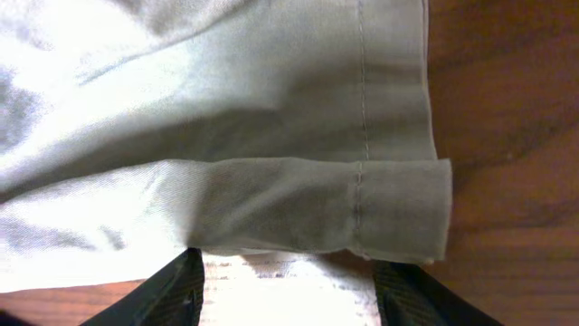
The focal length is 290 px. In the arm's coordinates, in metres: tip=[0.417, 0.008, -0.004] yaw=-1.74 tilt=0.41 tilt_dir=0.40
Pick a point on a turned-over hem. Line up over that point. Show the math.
Turned-over hem: at (270, 213)
Spot straight below the gripper: (291, 260)
Gap right in the image ~ -0.006 m
Gap up in the image ~ 0.018 m
Image right, in the arm's axes = (cos(yaw), sin(yaw)) = (cos(-1.74), sin(-1.74)) = (-0.168, -0.986)
Image up, in the arm's axes = (-sin(yaw), cos(yaw)) = (0.986, -0.168)
Move = gap right * image right + gap up * image up = -0.006 * (-0.168, -0.986) + 0.018 * (0.986, -0.168) = (0.019, 0.003) m
New position = tip + move = (0.417, 0.008) + (0.019, 0.003) = (0.436, 0.011) m
Length of the move = sqrt(0.019**2 + 0.003**2) = 0.019 m
Lined up before the move (within 0.02 m)? 0.019 < 0.02, so yes
